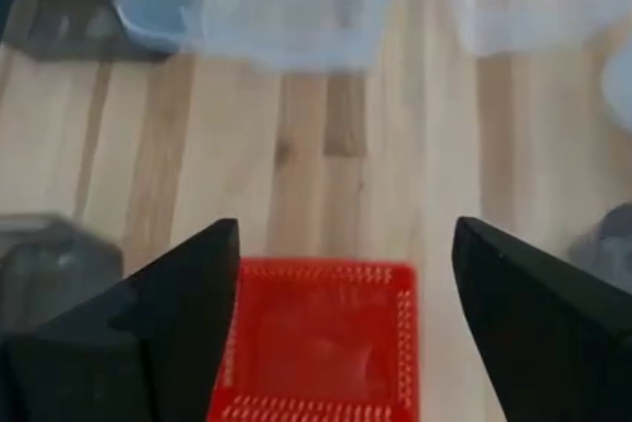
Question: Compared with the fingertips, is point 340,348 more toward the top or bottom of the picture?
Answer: bottom

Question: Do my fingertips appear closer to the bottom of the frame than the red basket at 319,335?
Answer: no

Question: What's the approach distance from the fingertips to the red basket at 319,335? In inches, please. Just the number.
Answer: 8

